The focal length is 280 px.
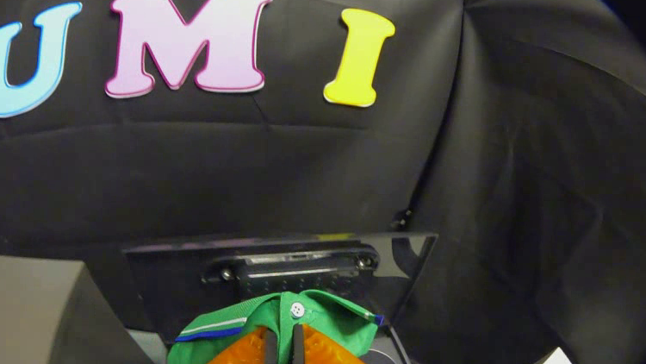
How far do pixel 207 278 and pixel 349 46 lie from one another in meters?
0.663

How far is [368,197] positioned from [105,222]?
0.762 metres

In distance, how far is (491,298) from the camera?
0.678 meters

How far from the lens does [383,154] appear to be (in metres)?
0.823

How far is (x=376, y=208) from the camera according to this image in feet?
2.953

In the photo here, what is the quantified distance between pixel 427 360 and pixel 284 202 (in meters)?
0.909

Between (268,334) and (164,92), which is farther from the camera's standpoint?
(164,92)

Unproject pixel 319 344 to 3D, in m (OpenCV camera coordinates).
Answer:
(0.000, 0.083, 0.107)

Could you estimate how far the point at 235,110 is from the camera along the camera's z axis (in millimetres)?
611

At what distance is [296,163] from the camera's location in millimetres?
729

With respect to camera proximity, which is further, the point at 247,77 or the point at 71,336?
the point at 247,77

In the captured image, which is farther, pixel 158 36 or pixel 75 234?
pixel 75 234

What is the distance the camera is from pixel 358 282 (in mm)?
328

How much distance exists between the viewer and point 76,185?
494 mm

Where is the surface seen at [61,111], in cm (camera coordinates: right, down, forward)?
(-57.3, -21.2, 41.1)

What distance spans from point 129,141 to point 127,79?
0.551ft

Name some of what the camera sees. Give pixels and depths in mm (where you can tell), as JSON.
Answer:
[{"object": "washing machine lid", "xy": [402, 270], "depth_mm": 351}, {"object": "white button", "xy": [296, 310]}, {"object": "grey curved panel", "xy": [15, 339]}]

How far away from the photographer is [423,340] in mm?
882
